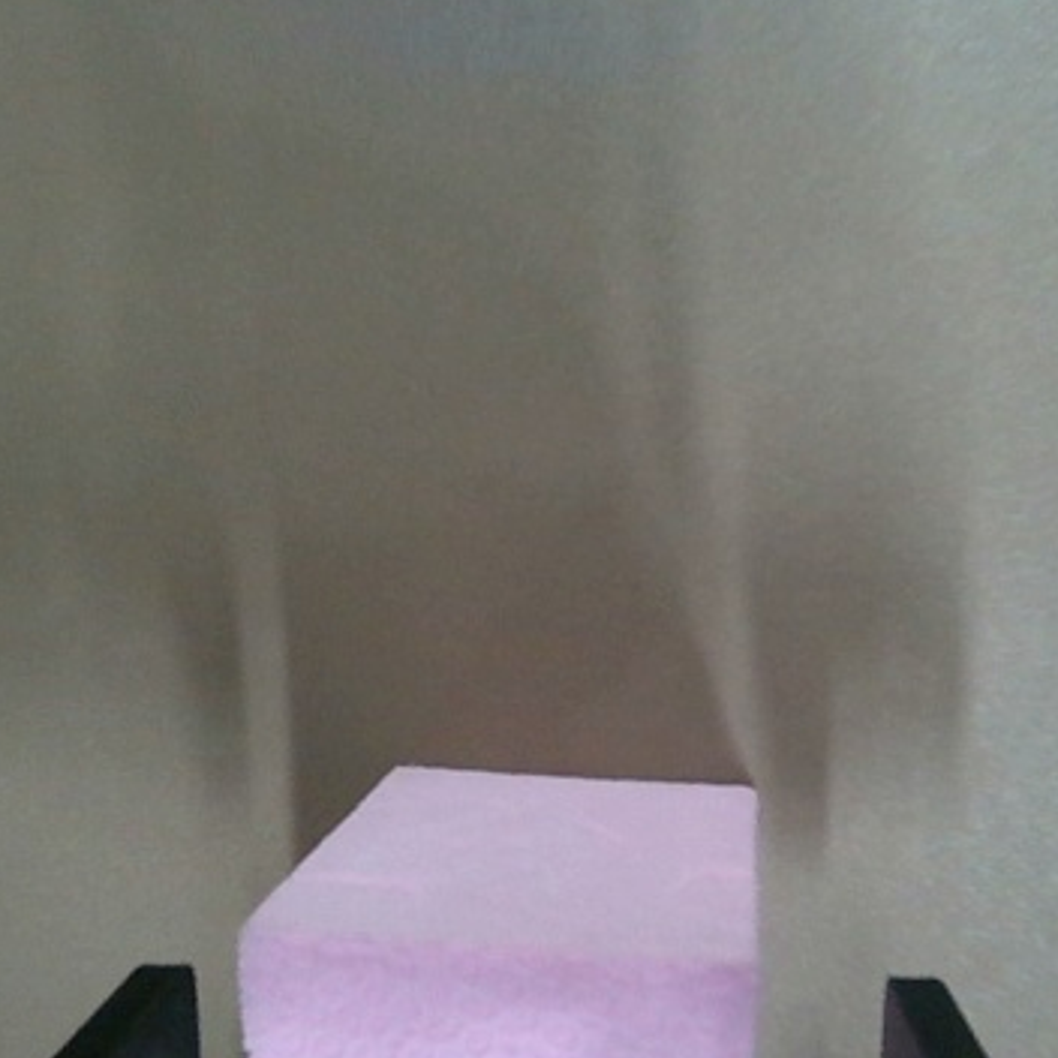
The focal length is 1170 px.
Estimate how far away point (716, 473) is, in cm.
17.4
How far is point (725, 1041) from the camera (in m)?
0.121
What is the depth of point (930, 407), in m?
0.169
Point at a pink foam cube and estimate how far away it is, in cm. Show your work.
Location: (500, 1035)
Opposite edges: (244, 1036), (749, 1036)
Size in pixels = 749 - 244 = 505 px
Real size ≈ 5.5 cm
Depth = focal length * real size / size in pixels = 1170 * 5.5 / 505 = 12.7 cm
